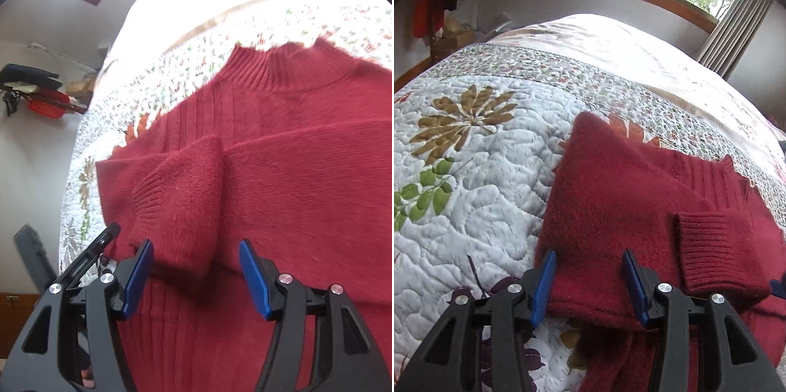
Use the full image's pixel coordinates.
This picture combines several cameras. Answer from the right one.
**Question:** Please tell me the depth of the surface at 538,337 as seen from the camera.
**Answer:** about 3 inches

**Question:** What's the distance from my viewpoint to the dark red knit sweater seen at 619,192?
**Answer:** about 6 inches

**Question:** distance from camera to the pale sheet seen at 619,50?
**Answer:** about 17 inches

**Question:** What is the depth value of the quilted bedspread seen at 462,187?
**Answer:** about 5 inches

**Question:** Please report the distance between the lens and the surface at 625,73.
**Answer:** about 14 inches

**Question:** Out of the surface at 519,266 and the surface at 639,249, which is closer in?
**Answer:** the surface at 519,266

